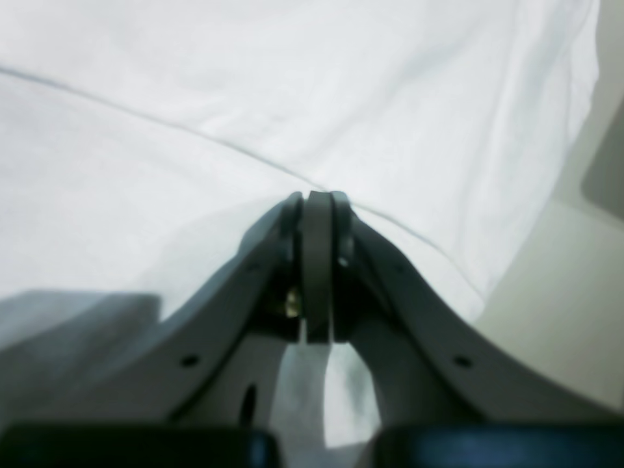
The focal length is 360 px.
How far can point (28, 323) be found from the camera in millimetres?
101

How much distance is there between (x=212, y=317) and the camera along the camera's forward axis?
0.073 meters

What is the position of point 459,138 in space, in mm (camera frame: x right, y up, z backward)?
(76, 49, -177)

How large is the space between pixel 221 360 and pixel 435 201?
138mm

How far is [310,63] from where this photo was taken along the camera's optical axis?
135mm

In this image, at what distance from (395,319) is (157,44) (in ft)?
0.344

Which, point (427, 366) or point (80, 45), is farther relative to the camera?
point (80, 45)

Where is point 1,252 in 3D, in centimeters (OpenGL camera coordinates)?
(-7.9, -0.5, -9.8)

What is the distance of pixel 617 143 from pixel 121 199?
33.9 centimetres

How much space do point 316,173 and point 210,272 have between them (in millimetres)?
54

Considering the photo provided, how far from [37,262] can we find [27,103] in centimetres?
4.2

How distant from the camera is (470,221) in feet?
0.606

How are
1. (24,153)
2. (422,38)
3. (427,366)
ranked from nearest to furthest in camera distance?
1. (427,366)
2. (24,153)
3. (422,38)

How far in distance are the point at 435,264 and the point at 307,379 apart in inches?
3.28

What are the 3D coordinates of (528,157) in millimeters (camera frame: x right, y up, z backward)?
(131, 46, -205)

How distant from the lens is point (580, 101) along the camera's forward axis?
9.05 inches

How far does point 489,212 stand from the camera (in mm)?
191

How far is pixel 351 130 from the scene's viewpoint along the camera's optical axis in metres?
0.146

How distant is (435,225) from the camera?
173 millimetres

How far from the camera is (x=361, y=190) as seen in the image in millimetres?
151

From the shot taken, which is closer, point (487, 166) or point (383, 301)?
point (383, 301)

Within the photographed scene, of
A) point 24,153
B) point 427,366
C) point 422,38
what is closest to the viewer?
point 427,366

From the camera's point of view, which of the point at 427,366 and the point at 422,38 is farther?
the point at 422,38
